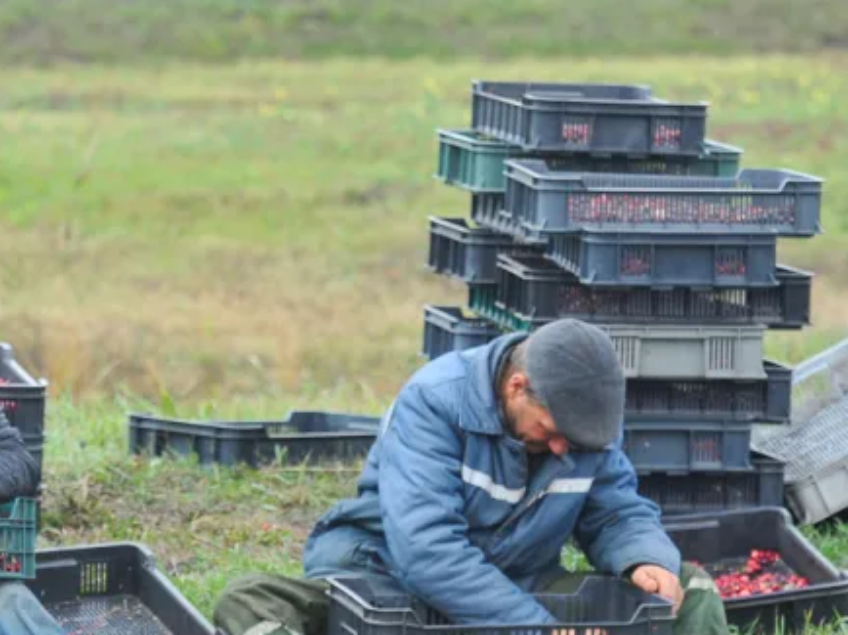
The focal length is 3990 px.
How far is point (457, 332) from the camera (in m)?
14.047
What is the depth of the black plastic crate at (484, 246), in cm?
1383.6
